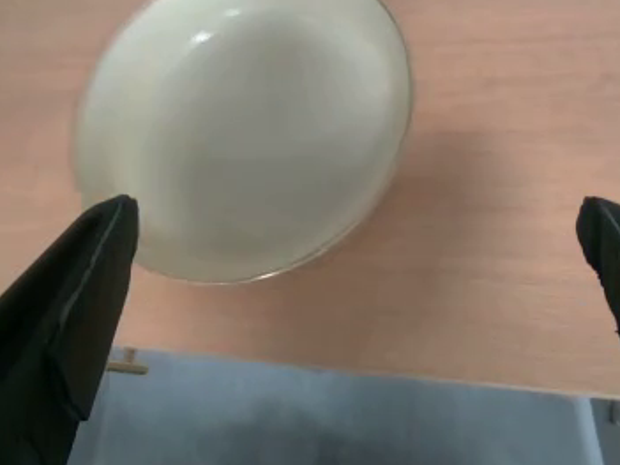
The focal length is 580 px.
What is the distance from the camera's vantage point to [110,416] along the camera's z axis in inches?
41.57

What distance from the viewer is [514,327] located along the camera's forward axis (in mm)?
200

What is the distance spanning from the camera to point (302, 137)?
24.9cm

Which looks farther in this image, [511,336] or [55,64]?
[55,64]

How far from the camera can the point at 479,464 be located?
33.86 inches

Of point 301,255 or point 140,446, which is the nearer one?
point 301,255

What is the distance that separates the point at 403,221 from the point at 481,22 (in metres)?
0.10

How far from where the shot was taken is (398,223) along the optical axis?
0.738 feet

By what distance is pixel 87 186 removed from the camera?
251 mm

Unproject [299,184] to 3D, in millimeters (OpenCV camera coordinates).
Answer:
(-4, -20, 241)

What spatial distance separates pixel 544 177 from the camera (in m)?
0.22

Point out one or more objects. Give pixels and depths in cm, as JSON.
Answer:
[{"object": "shallower cream bowl", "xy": [242, 119], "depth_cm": 25.9}]

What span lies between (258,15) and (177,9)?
38 mm

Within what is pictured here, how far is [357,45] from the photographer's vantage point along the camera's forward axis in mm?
257

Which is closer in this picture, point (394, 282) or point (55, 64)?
point (394, 282)

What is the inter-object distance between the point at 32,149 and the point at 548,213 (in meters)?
0.24

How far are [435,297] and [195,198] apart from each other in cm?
11.0

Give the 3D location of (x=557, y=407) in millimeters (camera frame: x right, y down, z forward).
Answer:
(364, 257, 844)
